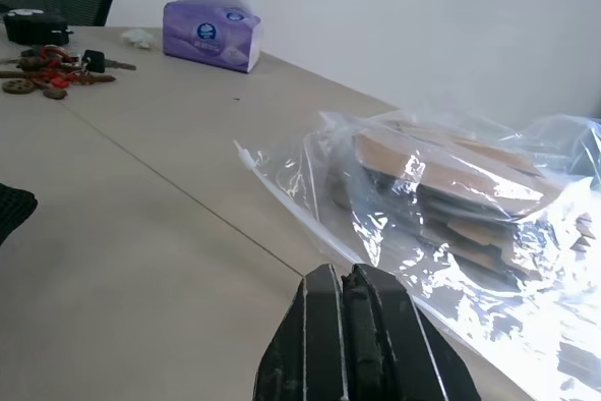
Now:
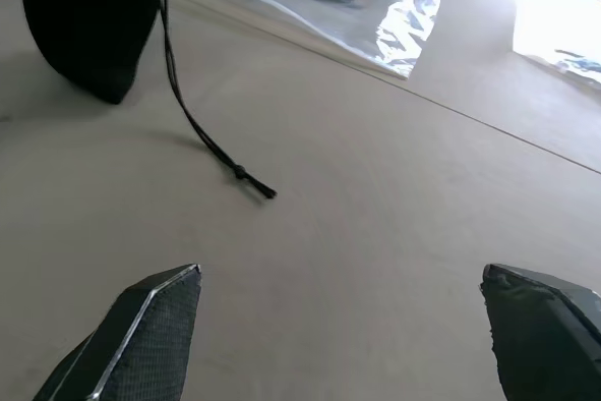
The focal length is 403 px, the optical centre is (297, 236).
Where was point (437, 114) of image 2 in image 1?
out of view
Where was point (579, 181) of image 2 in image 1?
out of view
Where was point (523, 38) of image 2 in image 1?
out of view
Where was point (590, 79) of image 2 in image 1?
out of view
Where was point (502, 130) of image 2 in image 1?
out of view
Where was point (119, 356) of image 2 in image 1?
on the gripper
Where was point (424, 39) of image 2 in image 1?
out of view
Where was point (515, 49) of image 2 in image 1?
out of view
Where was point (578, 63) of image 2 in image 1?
out of view
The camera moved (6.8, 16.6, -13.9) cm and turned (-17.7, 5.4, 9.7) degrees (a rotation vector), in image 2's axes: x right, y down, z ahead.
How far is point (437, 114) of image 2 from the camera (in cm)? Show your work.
In image 1: out of view, so can't triangulate
Depth ~ 30.6 cm
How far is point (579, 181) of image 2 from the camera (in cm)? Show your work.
In image 1: out of view, so can't triangulate
Depth ~ 27.6 cm
